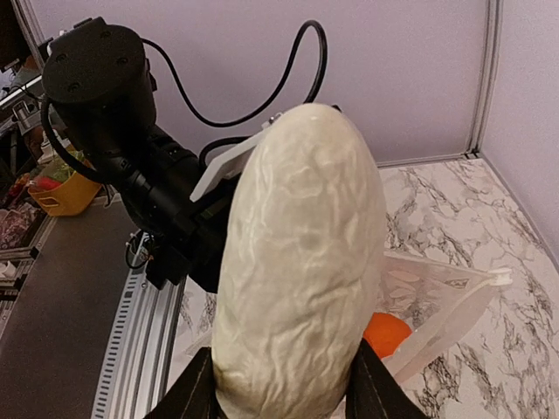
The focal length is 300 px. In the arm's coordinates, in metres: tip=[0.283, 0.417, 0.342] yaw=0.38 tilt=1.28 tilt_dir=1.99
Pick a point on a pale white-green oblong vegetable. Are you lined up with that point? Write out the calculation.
Pale white-green oblong vegetable: at (301, 266)
Going straight down, the gripper lands at: (275, 359)
Gap right in the image ≈ 0.012 m
Gap up in the image ≈ 0.011 m
Image right, in the arm's axes = (cos(yaw), sin(yaw)) = (cos(0.38), sin(0.38)) = (0.929, 0.371)
Image up, in the arm's axes = (-sin(yaw), cos(yaw)) = (-0.371, 0.929)
Move = gap right * image right + gap up * image up = 0.012 * (0.929, 0.371) + 0.011 * (-0.371, 0.929) = (0.007, 0.015) m
New position = tip + move = (0.283, 0.417) + (0.007, 0.015) = (0.290, 0.432) m
Distance to move = sqrt(0.007^2 + 0.015^2) = 0.017 m
Lined up (within 0.02 m)? 0.017 < 0.02, so yes
